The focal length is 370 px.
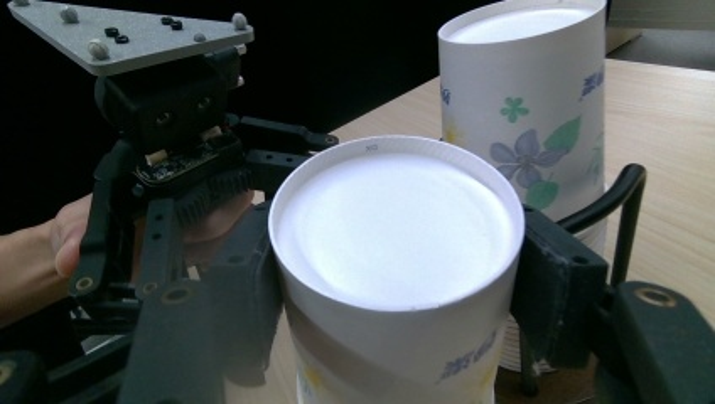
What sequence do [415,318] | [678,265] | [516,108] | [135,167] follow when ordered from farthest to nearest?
1. [678,265]
2. [135,167]
3. [516,108]
4. [415,318]

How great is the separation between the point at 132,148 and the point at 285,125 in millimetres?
72

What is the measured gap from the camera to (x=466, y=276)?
2.79 inches

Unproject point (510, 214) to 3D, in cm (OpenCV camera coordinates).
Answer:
(3.3, 0.3, 8.0)

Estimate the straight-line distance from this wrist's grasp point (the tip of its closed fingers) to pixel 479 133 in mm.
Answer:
50

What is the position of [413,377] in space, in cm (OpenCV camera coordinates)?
(1.1, 3.5, 7.2)

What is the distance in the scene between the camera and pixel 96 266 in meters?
0.126

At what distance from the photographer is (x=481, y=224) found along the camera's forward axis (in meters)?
0.079

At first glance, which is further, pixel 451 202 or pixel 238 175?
pixel 238 175

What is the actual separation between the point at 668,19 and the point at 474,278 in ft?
6.040

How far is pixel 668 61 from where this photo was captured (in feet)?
5.112

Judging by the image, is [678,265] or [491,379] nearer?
[491,379]

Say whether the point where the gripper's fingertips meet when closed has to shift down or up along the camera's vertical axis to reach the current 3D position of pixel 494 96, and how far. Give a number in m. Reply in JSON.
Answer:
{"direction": "up", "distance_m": 0.041}

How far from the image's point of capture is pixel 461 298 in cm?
6.5

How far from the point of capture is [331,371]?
3.02 inches

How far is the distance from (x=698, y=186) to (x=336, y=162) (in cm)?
32.4

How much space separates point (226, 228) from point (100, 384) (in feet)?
0.429

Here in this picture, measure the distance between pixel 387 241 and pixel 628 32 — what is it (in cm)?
225.8

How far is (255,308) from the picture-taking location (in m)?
0.070

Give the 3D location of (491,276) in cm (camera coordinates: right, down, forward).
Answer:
(2.5, 1.4, 6.8)

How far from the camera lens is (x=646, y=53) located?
1.653 metres

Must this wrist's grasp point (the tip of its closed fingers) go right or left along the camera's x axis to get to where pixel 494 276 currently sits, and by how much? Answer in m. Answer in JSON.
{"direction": "right", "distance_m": 0.017}

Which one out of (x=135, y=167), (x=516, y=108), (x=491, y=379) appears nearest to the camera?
(x=491, y=379)

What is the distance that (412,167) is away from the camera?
0.091 meters

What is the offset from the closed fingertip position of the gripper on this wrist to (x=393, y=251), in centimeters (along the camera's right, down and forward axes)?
(-0.1, 0.4, -3.7)

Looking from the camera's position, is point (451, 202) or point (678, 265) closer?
point (451, 202)
